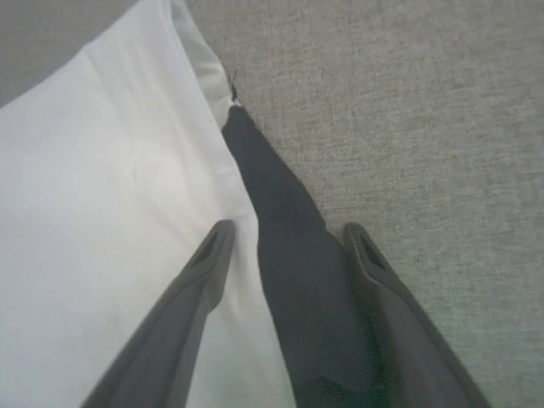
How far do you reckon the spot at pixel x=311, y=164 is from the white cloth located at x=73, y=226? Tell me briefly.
Just about 12.7 cm.
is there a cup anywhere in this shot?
No, there's no cup in view.
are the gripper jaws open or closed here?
Open, spread apart
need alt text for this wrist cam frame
Two dark gripper fingers over white and dark fabric on a grey-beige woven-looking surface.
